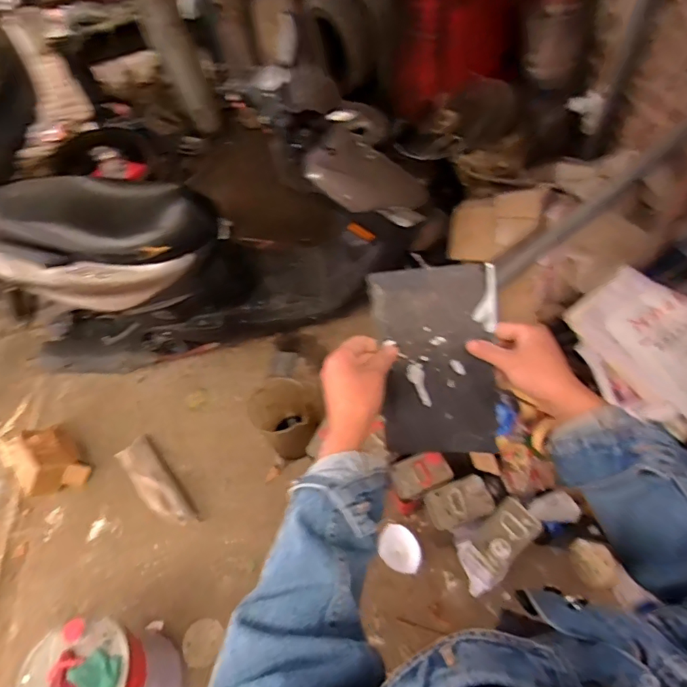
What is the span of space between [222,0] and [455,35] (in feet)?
3.770

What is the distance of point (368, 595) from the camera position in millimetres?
1431

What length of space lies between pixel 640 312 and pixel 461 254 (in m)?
0.658

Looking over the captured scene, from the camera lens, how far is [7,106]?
7.170 feet

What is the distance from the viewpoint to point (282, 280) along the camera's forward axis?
1.780 m

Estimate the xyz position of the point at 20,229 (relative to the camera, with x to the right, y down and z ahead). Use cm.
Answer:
(-93.3, -32.9, 140.4)

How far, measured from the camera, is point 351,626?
1.296ft

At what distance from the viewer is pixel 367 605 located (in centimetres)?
142.0

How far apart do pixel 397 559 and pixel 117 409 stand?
114.3cm

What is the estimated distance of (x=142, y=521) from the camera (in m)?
1.580

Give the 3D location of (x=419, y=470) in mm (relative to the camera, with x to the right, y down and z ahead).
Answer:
(216, 363, 1384)

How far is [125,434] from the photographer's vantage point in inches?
71.24

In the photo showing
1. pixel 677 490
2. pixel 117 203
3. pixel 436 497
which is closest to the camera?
pixel 677 490

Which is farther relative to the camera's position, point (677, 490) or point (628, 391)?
point (628, 391)

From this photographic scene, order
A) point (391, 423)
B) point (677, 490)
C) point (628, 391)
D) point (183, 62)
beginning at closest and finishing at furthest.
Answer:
1. point (677, 490)
2. point (391, 423)
3. point (628, 391)
4. point (183, 62)

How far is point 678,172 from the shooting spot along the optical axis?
1.362 m

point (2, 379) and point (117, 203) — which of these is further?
point (2, 379)

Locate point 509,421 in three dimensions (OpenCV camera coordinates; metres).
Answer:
(0.416, 0.195, 1.217)

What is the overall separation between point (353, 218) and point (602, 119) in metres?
1.175

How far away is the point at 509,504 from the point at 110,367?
1425 mm

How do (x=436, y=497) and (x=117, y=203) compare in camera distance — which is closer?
(x=436, y=497)

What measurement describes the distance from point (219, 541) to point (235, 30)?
227.7cm

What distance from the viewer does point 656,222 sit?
1.470m
